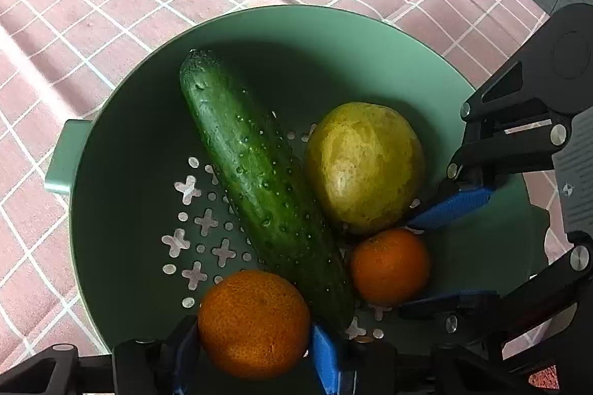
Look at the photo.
1. In a 1x2 grid whose cells are indexed by decreasing x, which cell contains the green colander, column 1 or column 0?
column 1
2. Which half of a mirrored copy of this photo contains the green colander, right or left?
right
3. After turning the picture upside down, would the cucumber end up nearer the top edge than the orange at (251, 318)?
no
